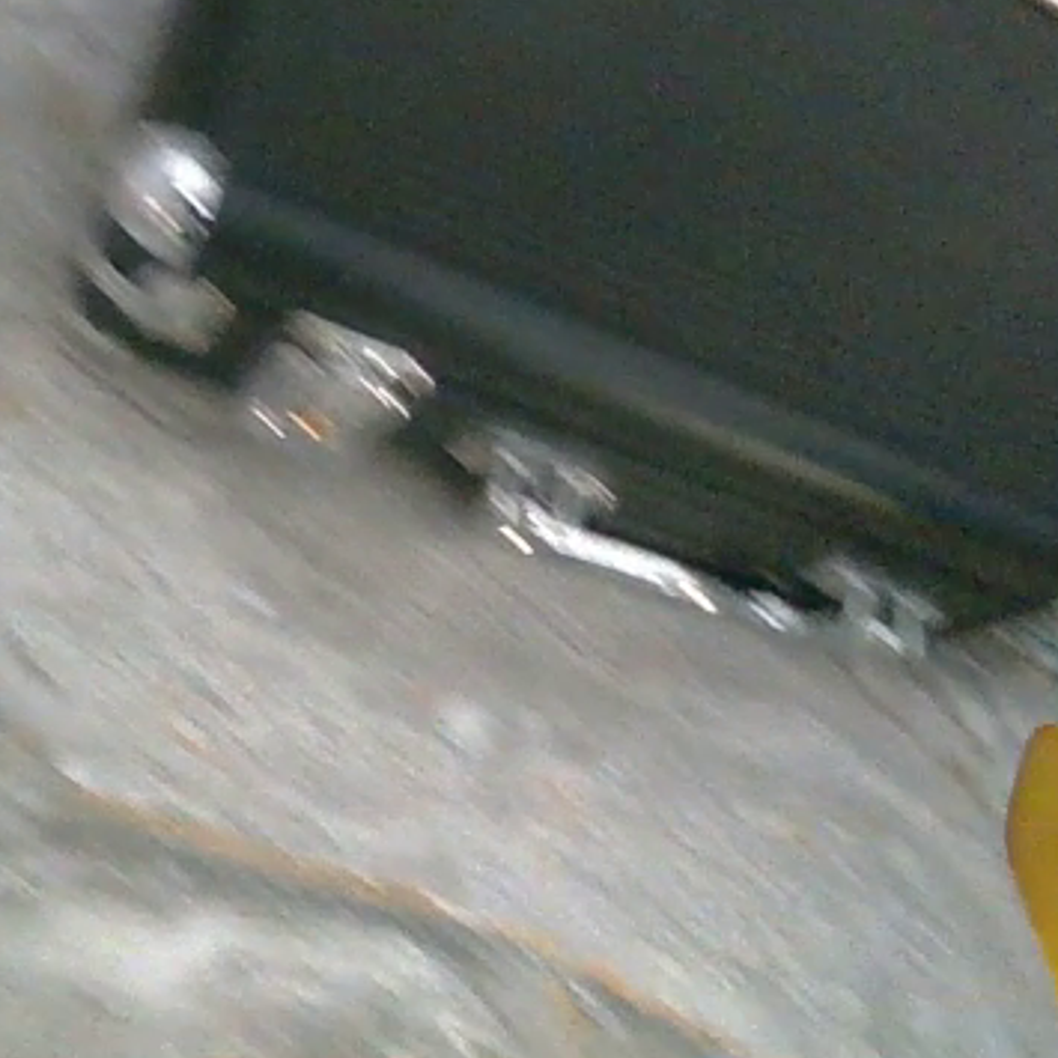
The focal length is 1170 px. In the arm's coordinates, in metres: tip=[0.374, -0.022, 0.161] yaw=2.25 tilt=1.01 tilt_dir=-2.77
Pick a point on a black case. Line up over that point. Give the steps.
Black case: at (716, 213)
Spot straight below the gripper: (69, 904)
Offset right in the image: about 0.106 m
Offset up in the image: about 0.134 m
Image right, in the arm's axes = (cos(yaw), sin(yaw)) = (cos(2.25), sin(2.25)) = (-0.628, 0.778)
Image up, in the arm's axes = (-sin(yaw), cos(yaw)) = (-0.778, -0.628)
Move = offset right * image right + offset up * image up = 0.106 * (-0.628, 0.778) + 0.134 * (-0.778, -0.628) = (-0.171, -0.002) m
New position = tip + move = (0.374, -0.022) + (-0.171, -0.002) = (0.203, -0.024) m
Length of the move = sqrt((-0.171)^2 + (-0.002)^2) = 0.171 m
Already lined up (within 0.02 m)? 0.171 >= 0.02, so no
